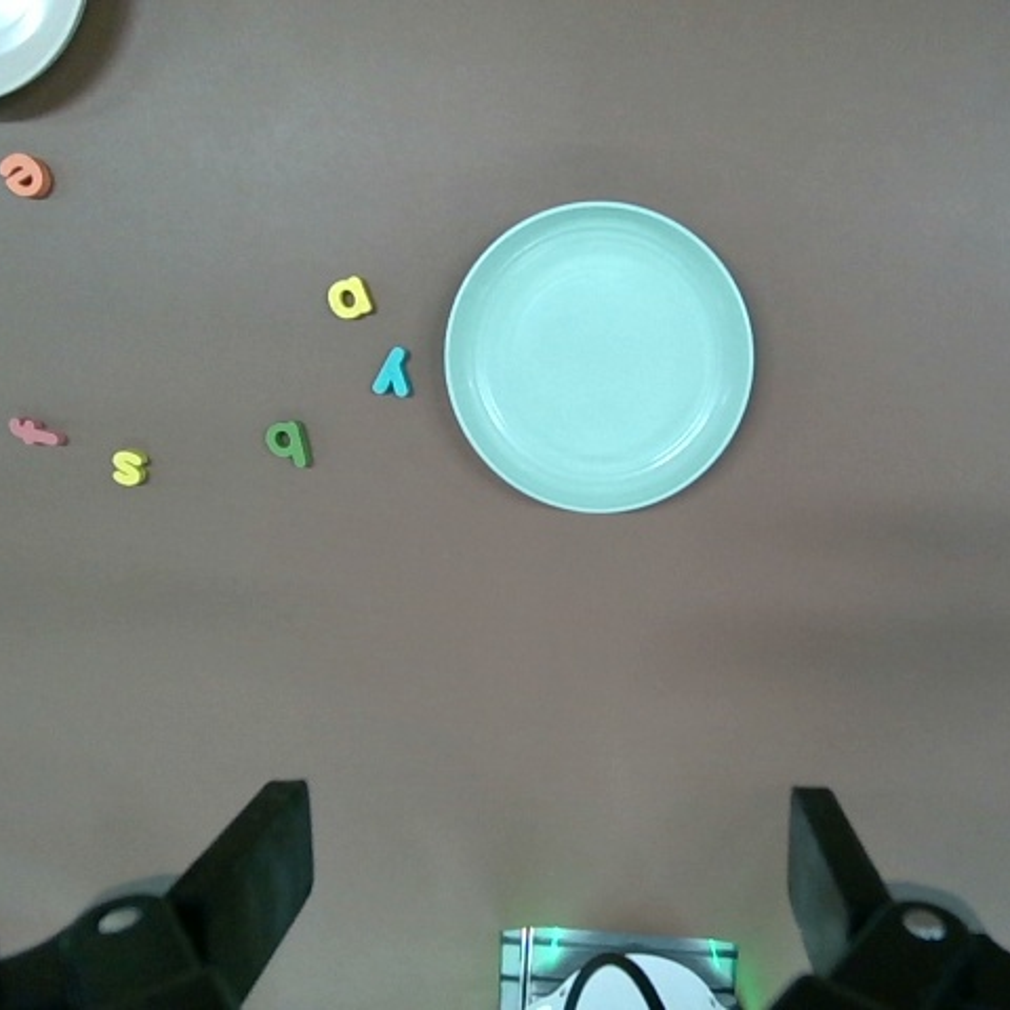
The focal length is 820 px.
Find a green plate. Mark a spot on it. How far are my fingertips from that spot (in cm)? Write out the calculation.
Where the fingertips would meet: at (557, 804), depth ≈ 16.4 cm
Green plate: at (600, 358), depth ≈ 54.5 cm
Forward = object depth − fingertip depth = 54.5 − 16.4 = 38.1 cm
Right of the fingertips ≈ 0.4 cm
Down from the fingertips ≈ -16.0 cm
Straight-line distance = √(forward² + right² + down²) = √(38.1² + 0.4² + (-16.0)²) = 41.3 cm
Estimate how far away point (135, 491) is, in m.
0.576
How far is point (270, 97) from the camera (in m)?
0.508
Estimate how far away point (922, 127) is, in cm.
50.7
